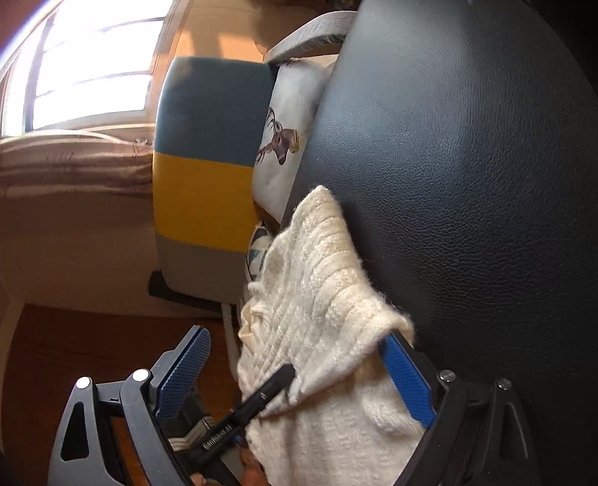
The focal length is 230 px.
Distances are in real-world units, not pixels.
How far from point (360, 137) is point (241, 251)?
860 mm

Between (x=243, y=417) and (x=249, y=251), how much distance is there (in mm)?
730

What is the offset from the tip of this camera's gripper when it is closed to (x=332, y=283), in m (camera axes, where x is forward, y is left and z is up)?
(0.013, -0.023, 0.023)

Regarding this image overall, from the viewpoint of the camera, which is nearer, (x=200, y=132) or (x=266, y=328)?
(x=266, y=328)

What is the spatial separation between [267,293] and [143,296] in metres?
1.479

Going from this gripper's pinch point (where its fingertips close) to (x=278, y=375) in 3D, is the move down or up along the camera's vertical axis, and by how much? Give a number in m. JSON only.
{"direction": "down", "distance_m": 0.069}

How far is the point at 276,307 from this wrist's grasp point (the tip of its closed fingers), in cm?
14.0

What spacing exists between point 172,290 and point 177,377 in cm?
130.5

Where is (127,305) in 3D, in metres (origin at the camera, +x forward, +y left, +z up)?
(1.369, 1.246, -0.331)

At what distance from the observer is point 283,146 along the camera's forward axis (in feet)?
1.717

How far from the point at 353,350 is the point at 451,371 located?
59 mm

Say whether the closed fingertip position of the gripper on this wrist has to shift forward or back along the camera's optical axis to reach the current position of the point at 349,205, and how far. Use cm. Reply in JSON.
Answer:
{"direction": "forward", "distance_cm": 4.9}

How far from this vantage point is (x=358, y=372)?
130mm

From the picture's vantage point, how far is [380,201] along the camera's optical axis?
5.71 inches

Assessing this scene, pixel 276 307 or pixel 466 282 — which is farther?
pixel 276 307

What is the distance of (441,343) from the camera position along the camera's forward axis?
0.096 m

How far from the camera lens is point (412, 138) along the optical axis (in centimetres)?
11.3

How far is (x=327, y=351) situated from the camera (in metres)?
0.148

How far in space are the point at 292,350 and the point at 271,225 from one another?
0.695 m

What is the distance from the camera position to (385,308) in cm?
11.3

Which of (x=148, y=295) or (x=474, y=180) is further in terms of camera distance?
(x=148, y=295)

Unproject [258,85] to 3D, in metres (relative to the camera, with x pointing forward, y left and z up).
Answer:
(0.560, 0.113, 0.549)

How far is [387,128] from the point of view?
0.131 meters

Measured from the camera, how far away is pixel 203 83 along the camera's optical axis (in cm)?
53.3

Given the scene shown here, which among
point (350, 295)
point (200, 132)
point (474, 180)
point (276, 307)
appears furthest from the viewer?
point (200, 132)

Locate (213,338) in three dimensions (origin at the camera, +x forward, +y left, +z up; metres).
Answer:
(1.557, 0.591, -0.566)

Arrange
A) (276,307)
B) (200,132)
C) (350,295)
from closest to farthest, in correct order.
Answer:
1. (350,295)
2. (276,307)
3. (200,132)
